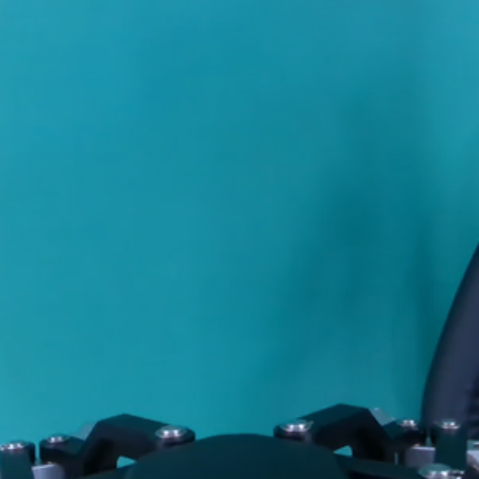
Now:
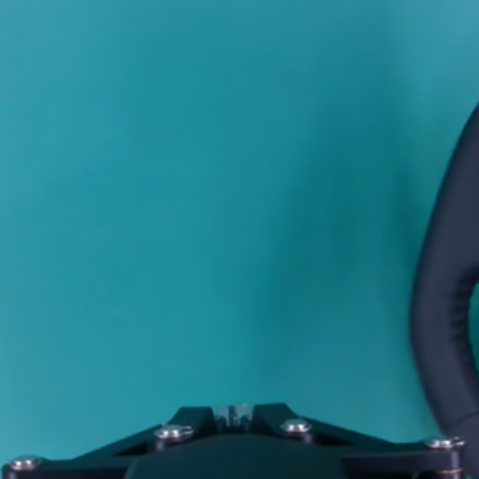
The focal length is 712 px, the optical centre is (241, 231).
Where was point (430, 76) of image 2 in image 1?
[460, 143]
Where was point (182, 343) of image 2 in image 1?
[175, 404]
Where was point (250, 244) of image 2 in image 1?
[256, 305]
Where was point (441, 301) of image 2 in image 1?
[458, 398]
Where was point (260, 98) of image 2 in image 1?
[278, 152]
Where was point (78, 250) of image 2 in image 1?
[73, 297]
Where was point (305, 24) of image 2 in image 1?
[332, 78]
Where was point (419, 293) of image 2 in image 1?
[434, 386]
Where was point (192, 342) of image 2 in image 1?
[186, 404]
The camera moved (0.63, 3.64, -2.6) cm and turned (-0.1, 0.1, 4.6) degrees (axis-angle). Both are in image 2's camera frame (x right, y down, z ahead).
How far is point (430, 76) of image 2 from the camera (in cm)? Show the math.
In image 1: (460, 143)
Lens distortion: small
Without the rotation = (460, 143) rotated by (0.1, -0.1, -4.6) degrees = (451, 125)
Disparity in y = 125 - 76 = 49 px
Pixels from centre = 125 - 231 = -106 px
Depth = (focal length · move down - pixels from centre · move ahead) / disparity = (712 · 3.64 - (-106) · (-2.6)) / 49 = (2591.68 - 275.6) / 49 = 2316.08 / 49 = 47.3 cm
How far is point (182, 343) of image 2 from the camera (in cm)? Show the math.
In image 1: (175, 404)
Lens distortion: small
Without the rotation = (175, 404) rotated by (0.1, -0.1, -4.6) degrees = (188, 407)
Disparity in y = 407 - 343 = 64 px
Pixels from centre = 407 - 231 = 176 px
Depth = (focal length · move down - pixels from centre · move ahead) / disparity = (712 · 3.64 - 176 · (-2.6)) / 64 = (2591.68 - (-457.6)) / 64 = 3049.28 / 64 = 47.6 cm
